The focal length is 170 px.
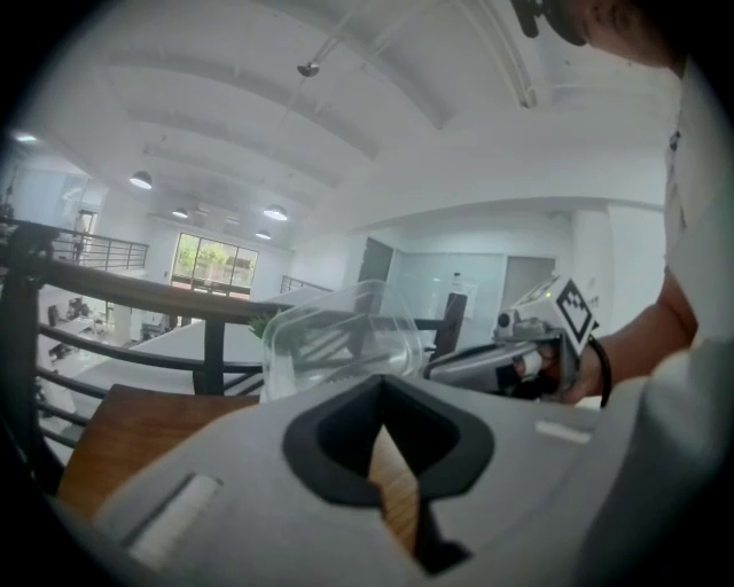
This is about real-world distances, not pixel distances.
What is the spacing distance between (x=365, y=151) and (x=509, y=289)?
4254mm

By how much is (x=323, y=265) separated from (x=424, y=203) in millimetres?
3458

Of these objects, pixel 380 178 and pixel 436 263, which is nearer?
pixel 380 178

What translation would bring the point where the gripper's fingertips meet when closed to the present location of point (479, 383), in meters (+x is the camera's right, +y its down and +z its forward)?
(0.092, 0.034, 0.027)

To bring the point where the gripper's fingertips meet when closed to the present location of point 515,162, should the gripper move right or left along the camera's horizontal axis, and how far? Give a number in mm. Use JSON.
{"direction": "right", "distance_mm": 1532}

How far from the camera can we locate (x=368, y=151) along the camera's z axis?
3.16 metres

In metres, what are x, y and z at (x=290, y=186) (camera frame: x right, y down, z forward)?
(-2.609, -3.296, 4.607)

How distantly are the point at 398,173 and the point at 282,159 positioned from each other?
3167 mm

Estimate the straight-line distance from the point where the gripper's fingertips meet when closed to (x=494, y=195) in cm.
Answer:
217.0

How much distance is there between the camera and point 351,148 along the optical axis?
124.57 inches

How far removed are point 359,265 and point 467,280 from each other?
8.751ft

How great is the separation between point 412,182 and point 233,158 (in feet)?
16.21

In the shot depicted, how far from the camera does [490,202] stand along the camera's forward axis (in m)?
1.54

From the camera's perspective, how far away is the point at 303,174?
158.91 inches

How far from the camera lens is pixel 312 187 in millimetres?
4652

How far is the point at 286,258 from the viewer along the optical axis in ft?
21.98

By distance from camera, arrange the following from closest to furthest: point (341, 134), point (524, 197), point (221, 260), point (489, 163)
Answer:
point (524, 197) < point (489, 163) < point (341, 134) < point (221, 260)

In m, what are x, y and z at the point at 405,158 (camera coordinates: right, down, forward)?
(0.550, -2.365, 2.607)

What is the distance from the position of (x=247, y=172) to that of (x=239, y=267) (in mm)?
3776

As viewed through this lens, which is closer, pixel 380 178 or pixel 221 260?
pixel 380 178

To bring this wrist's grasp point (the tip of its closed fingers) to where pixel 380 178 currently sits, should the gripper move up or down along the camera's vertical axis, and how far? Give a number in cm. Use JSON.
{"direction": "up", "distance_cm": 229.5}

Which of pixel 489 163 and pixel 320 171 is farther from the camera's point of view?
pixel 320 171

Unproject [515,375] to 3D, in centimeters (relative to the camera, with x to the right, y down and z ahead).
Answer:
(13.1, 7.8, 12.5)

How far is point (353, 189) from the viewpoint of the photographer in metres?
3.74

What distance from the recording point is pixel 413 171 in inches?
95.89

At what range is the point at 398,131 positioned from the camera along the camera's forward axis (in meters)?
2.55

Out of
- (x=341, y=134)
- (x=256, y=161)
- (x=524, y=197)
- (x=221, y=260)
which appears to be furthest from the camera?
(x=221, y=260)
